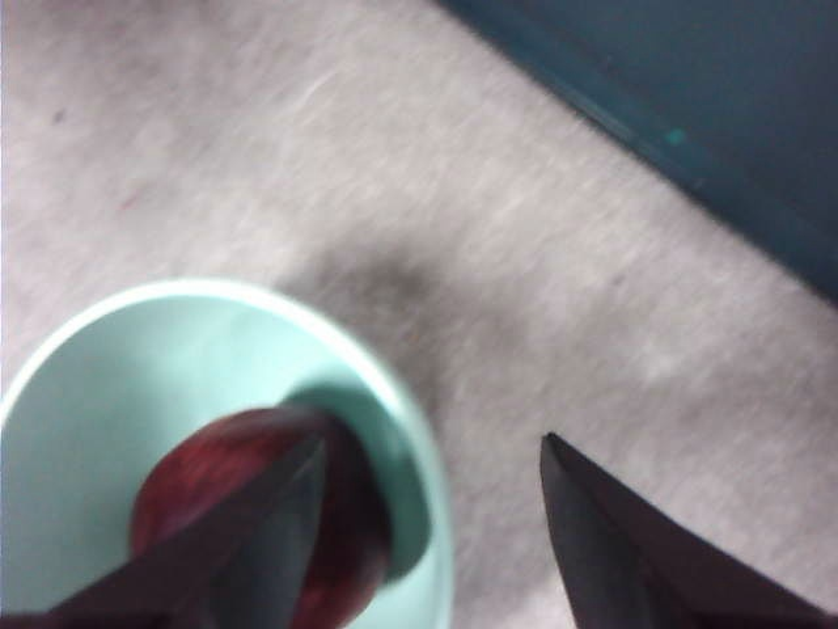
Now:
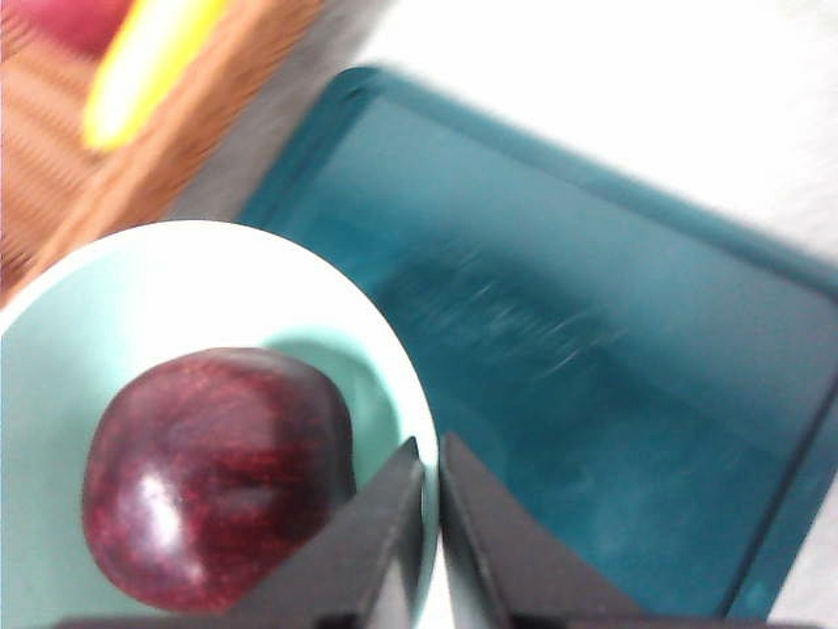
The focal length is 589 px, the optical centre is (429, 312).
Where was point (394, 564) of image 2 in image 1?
on the gripper
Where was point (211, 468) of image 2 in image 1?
moved
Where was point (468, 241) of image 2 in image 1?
out of view
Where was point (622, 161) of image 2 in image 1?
out of view
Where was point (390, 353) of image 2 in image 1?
moved
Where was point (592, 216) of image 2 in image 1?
out of view
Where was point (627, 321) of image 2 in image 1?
out of view
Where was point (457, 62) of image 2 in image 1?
out of view
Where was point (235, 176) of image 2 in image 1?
out of view
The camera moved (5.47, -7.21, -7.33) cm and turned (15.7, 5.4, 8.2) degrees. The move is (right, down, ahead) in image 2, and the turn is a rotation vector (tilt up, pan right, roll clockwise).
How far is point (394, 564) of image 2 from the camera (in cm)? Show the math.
Same point in image 1: it moves with the camera, so can't triangulate
Depth by eye ≈ 8.5 cm
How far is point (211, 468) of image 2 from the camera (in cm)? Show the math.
Same point in image 1: it moved, so can't triangulate
Depth by eye ≈ 11.8 cm
